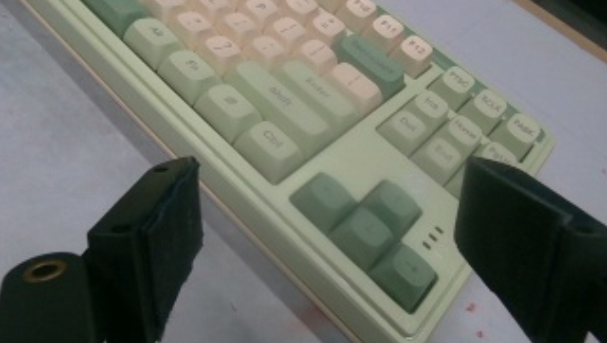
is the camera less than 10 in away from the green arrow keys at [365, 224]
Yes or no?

yes

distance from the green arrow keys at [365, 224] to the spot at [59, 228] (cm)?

Somewhere around 10.5 cm.

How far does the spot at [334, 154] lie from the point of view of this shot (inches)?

About 6.6 in.

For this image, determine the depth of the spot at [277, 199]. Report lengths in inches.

The spot at [277, 199] sits about 5.9 in away.

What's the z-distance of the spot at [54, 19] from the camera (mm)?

181 mm.

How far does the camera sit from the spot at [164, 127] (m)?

That's 0.162 m.

